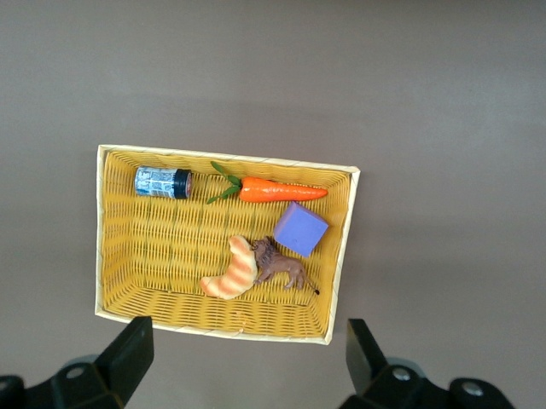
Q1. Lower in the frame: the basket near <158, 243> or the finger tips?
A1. The finger tips.

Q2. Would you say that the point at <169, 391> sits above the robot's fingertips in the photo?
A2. No.

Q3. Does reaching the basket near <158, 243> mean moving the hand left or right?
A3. Left.

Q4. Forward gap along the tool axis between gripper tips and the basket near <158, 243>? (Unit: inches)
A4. Around 16.0 in.

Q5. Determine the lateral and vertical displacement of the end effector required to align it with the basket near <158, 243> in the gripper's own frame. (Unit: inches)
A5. Left 7.4 in / down 2.1 in.

